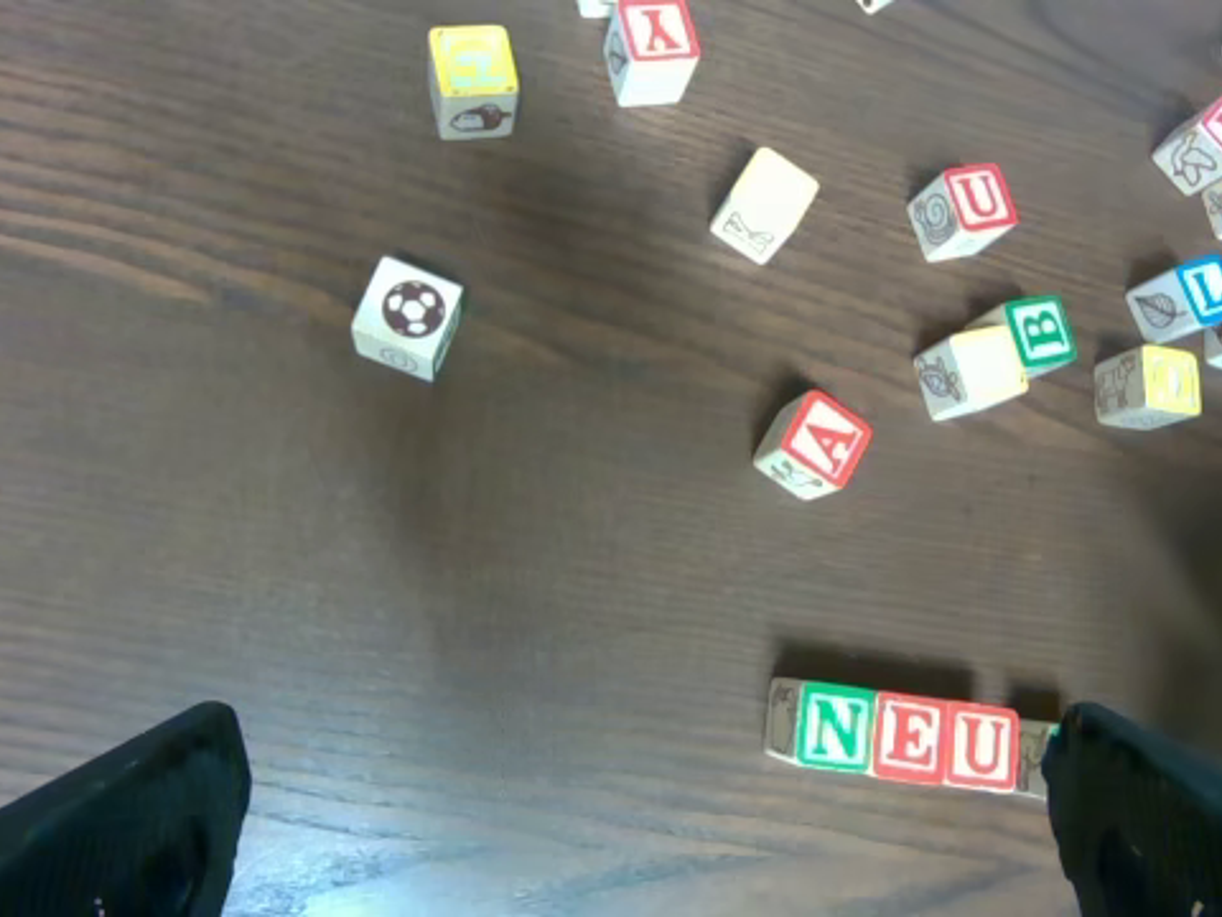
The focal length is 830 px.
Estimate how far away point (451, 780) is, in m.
0.290
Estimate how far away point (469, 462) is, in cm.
31.4
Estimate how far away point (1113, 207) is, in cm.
41.8
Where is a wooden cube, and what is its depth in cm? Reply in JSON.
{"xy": [754, 220], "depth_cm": 33.9}
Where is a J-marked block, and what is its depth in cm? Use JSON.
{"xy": [818, 436], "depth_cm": 31.7}
